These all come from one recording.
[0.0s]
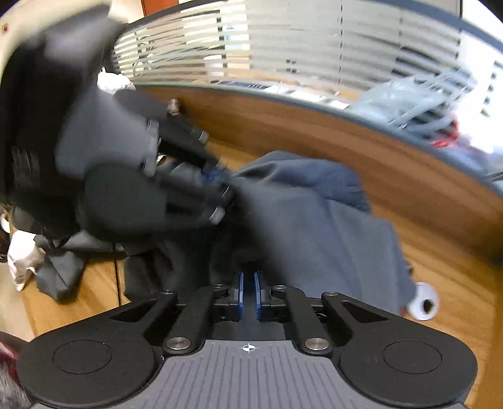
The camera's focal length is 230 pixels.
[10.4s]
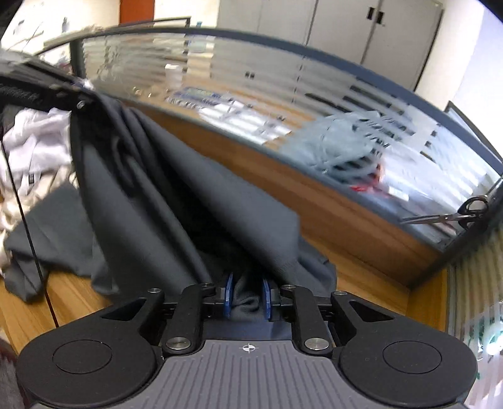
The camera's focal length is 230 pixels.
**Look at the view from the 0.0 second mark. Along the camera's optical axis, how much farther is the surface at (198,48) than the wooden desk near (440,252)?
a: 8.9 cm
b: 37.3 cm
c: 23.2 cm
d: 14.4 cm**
a

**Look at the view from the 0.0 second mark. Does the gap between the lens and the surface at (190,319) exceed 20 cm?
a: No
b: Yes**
a

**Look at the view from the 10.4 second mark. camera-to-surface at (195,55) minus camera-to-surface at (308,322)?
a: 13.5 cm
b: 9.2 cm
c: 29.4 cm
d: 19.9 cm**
c

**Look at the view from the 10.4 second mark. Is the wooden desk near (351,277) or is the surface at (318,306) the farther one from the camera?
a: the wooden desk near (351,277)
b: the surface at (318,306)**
a

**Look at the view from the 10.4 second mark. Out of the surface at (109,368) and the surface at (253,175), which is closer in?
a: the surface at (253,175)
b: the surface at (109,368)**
b

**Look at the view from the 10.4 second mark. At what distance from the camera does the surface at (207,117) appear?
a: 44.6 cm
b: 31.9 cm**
a

